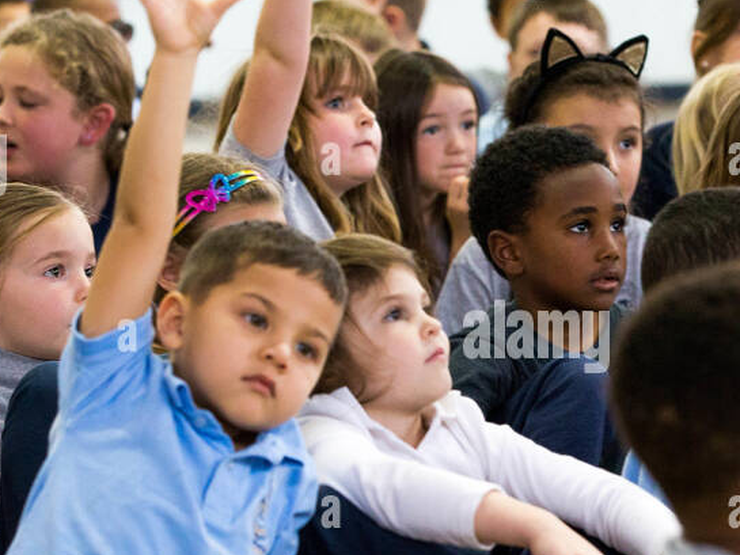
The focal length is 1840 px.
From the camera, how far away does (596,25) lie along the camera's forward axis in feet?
14.0

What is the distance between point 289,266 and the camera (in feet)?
6.31

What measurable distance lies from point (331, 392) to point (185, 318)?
1.15 ft

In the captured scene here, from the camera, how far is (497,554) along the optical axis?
7.96 ft

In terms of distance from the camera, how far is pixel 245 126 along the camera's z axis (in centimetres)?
288

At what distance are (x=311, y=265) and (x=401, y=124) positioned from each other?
1687 millimetres

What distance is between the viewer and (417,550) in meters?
2.09

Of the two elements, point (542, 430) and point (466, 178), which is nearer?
point (542, 430)

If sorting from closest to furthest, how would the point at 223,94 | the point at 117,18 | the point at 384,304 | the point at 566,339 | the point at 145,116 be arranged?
the point at 145,116 < the point at 384,304 < the point at 566,339 < the point at 223,94 < the point at 117,18

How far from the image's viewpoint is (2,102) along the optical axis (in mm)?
3360

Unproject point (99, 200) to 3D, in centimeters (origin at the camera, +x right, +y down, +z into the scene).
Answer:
(-48, -14, 333)

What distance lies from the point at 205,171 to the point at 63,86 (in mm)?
870

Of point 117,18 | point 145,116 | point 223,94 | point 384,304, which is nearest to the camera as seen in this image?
point 145,116

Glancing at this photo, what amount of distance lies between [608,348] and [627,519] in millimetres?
605

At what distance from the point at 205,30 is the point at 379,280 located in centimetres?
43

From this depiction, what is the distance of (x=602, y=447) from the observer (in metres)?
2.55

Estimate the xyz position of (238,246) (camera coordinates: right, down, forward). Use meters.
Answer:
(-0.14, -0.03, 1.94)

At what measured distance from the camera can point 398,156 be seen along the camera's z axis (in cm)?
362

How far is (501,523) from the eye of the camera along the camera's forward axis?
202 centimetres

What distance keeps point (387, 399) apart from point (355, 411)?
0.05 meters

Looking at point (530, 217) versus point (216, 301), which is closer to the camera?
point (216, 301)

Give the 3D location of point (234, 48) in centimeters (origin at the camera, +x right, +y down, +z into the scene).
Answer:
(-53, -89, 736)

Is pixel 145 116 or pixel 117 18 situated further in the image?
pixel 117 18
